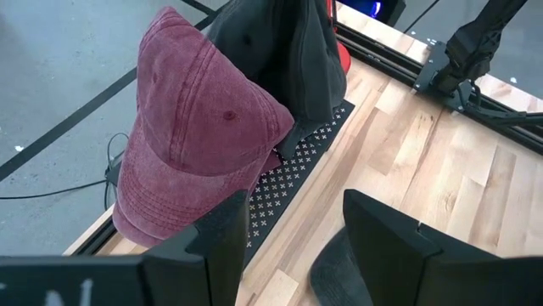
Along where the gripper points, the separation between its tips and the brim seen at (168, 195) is 135 millimetres.
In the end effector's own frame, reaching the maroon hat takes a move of 57 millimetres left, 6 millimetres up and 108 millimetres forward.
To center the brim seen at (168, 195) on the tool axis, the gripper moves 111 millimetres left and 70 millimetres down.
